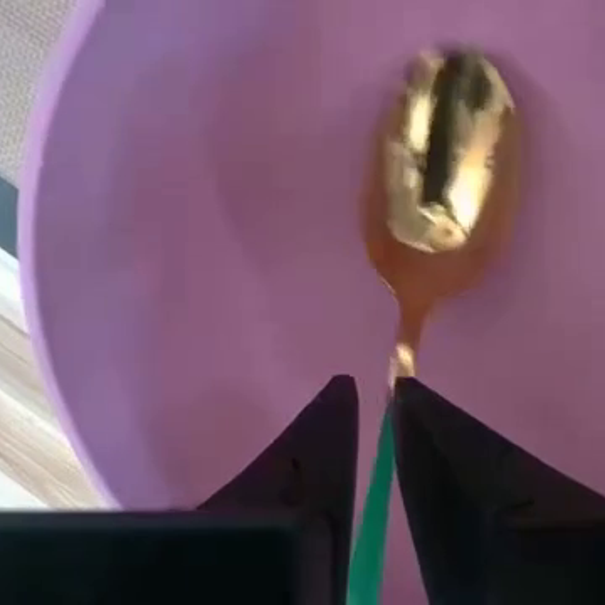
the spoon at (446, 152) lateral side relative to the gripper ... right
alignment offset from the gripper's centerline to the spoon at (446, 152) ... right: 0.6 inches / up: 1.8 inches
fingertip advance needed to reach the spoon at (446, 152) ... 0.8 inches
